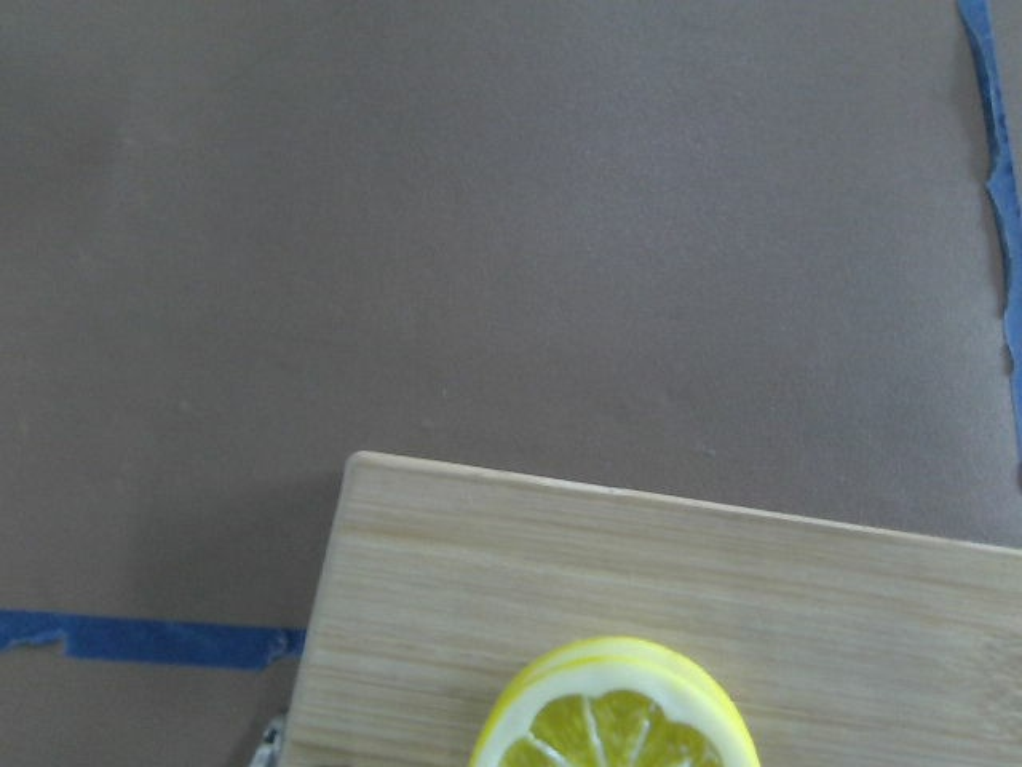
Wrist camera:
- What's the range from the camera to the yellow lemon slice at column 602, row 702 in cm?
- 14.5cm.
